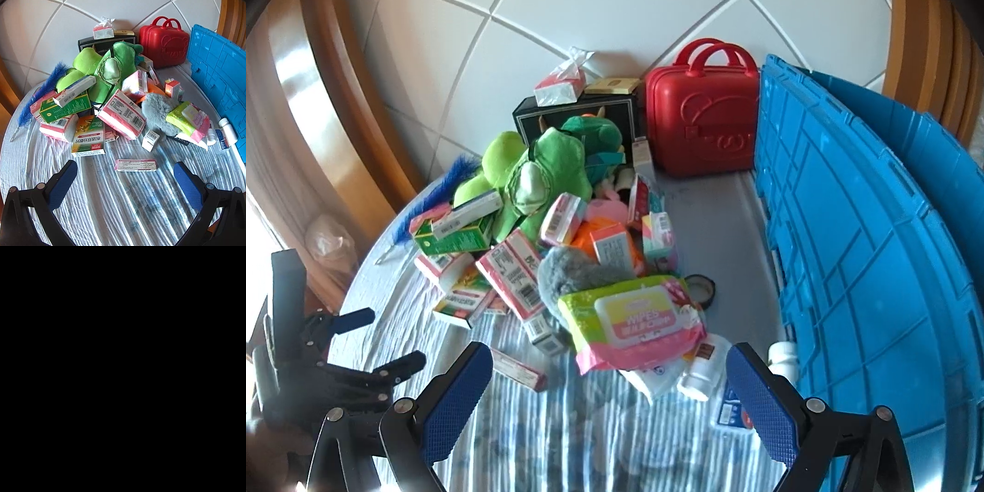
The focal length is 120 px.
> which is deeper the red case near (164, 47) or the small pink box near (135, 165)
Farther: the red case
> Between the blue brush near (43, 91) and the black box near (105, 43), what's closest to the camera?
Closer: the blue brush
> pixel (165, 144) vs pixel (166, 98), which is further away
Pixel (165, 144).
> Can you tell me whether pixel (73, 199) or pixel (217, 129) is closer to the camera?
It looks like pixel (73, 199) is nearer.
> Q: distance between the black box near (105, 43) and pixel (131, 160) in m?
It comes to 0.495 m.
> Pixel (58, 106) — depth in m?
The depth is 0.292 m.
